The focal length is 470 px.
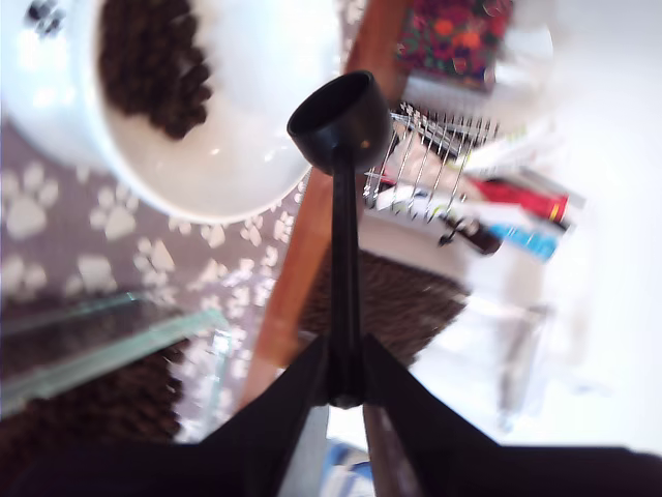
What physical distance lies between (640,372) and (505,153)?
1.071 feet

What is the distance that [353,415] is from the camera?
1.801ft

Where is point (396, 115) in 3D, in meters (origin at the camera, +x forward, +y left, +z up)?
(0.617, -0.077, 0.178)

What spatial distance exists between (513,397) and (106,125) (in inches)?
23.26

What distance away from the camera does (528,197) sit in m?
0.553

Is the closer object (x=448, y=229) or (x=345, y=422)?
(x=345, y=422)

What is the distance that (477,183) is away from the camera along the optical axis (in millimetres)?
581

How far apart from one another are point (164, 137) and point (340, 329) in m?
0.132

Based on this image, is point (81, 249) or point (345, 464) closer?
point (81, 249)

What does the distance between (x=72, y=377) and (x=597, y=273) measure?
60.4cm

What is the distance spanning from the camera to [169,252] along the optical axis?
307 mm

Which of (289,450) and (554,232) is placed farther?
(554,232)

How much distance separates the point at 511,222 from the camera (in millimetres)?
540

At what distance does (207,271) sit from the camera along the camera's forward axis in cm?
35.6

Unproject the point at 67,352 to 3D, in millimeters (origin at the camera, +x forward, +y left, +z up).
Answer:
(200, 115, -43)

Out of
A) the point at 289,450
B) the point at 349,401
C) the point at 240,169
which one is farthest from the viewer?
the point at 240,169

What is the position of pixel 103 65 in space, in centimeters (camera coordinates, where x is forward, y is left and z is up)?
(17.4, 8.7, 6.9)

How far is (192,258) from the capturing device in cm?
33.3

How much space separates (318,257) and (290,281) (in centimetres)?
7.1

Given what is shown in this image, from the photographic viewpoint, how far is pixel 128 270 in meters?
0.275

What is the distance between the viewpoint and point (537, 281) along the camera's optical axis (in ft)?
2.038

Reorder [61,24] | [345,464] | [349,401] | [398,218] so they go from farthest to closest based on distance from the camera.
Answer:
1. [398,218]
2. [345,464]
3. [61,24]
4. [349,401]

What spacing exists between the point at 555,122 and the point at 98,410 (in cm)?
60.4
